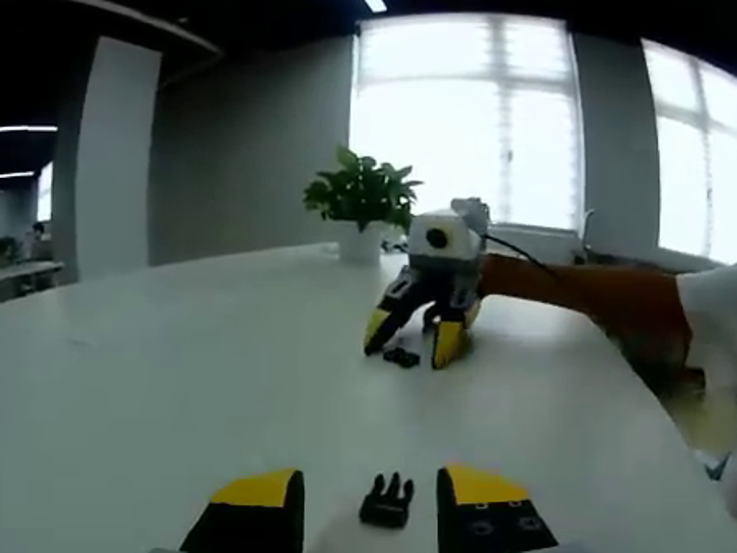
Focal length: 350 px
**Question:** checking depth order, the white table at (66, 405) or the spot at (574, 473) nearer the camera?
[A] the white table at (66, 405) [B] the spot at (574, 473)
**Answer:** [B] the spot at (574, 473)

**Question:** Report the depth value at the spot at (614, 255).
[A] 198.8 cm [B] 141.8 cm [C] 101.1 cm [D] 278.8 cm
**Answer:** [A] 198.8 cm

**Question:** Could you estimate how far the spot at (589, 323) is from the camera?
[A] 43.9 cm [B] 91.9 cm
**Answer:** [A] 43.9 cm

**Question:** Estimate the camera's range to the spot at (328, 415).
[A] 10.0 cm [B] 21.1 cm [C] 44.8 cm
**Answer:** [B] 21.1 cm

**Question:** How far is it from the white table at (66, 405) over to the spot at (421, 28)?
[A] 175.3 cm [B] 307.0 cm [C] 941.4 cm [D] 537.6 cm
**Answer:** [B] 307.0 cm

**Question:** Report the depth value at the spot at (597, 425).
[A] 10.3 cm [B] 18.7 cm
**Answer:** [B] 18.7 cm

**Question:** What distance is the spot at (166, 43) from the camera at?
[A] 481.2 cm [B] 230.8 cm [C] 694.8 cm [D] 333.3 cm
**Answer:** [B] 230.8 cm

